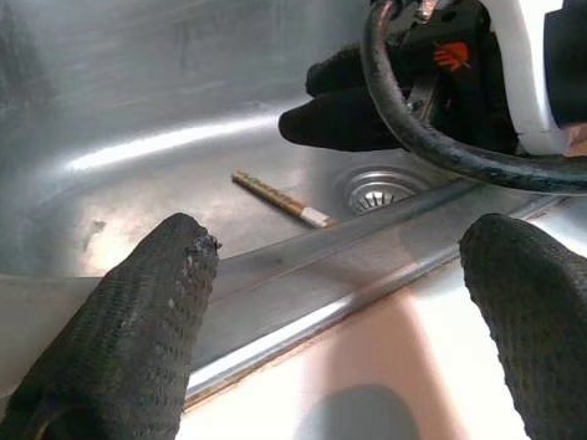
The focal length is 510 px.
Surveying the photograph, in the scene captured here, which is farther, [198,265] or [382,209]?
[382,209]

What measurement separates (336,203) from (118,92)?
227 mm

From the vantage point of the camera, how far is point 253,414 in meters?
0.104

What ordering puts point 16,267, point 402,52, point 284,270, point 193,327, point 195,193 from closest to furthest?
point 193,327 < point 284,270 < point 402,52 < point 16,267 < point 195,193

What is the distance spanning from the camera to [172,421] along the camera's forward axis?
0.256ft

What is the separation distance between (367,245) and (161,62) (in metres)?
0.386

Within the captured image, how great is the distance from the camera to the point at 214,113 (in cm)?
52.4

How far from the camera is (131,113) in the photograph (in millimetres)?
474

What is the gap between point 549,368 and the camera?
0.233 feet

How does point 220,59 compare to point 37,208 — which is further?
point 220,59

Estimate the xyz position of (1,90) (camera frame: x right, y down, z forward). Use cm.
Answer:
(-23.2, -10.4, 39.6)

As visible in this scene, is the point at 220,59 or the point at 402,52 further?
the point at 220,59

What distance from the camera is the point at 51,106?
42.8cm

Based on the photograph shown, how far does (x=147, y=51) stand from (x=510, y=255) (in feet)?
1.432

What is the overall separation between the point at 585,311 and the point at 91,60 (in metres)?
0.447

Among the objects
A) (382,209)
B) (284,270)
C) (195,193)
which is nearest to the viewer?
(284,270)

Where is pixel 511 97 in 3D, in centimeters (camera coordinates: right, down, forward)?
(6.6, -3.7, 15.0)

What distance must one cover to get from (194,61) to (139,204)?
14.9cm

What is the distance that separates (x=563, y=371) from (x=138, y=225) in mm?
411

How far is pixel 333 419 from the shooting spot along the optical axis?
0.106m

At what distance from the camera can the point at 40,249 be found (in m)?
0.411

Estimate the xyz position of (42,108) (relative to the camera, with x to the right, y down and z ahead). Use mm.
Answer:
(-214, -95, 425)

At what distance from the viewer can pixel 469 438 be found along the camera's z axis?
10.4 cm
